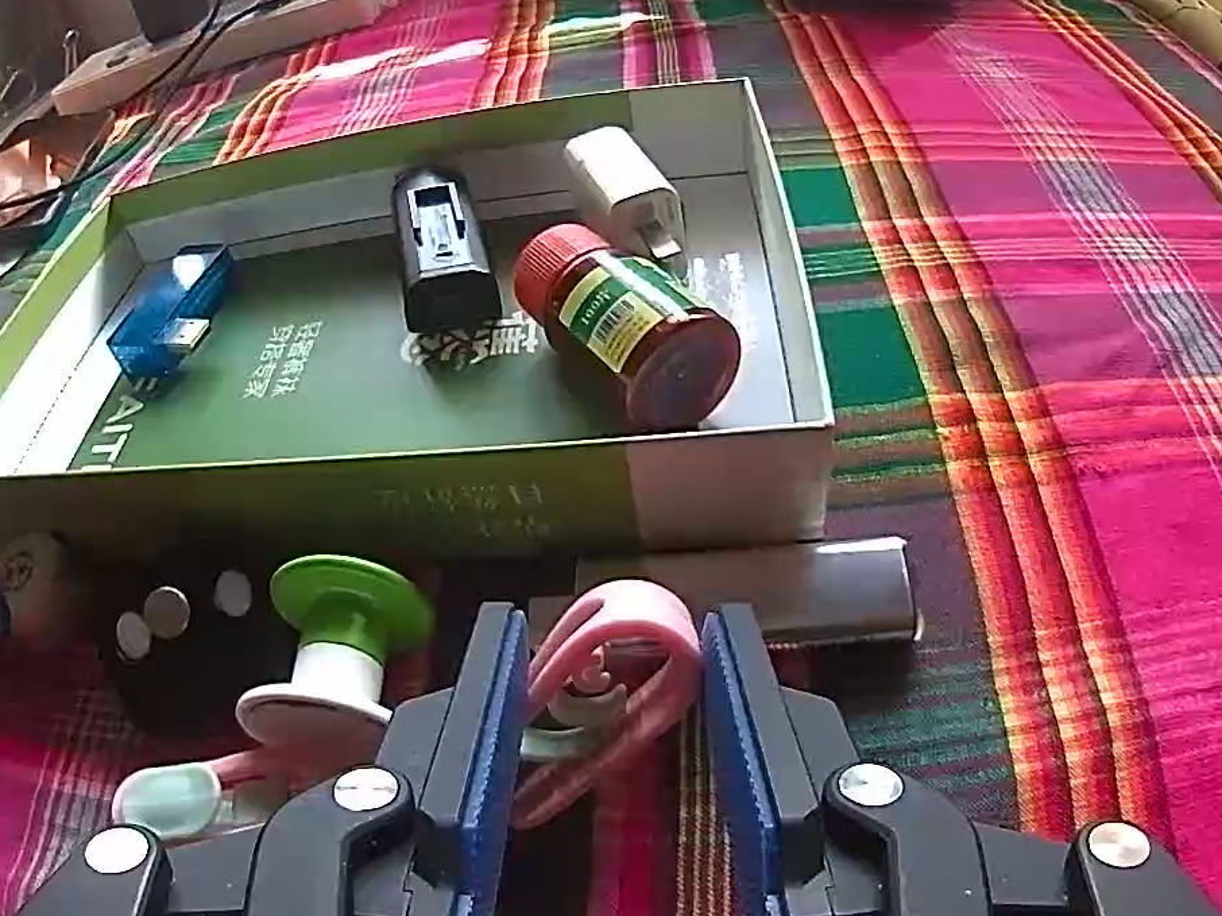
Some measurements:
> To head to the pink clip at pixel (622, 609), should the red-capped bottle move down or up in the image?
down
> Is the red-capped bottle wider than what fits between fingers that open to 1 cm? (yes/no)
yes
